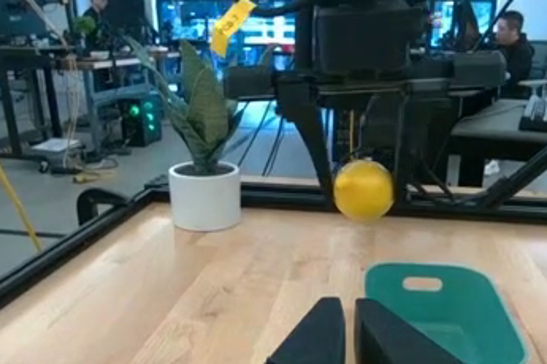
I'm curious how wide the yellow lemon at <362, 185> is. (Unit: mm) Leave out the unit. 39
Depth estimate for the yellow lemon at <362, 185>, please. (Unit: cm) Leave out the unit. 34.6
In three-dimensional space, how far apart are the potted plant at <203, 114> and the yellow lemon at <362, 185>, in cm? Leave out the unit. 35.2
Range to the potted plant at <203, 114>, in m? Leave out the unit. 0.635
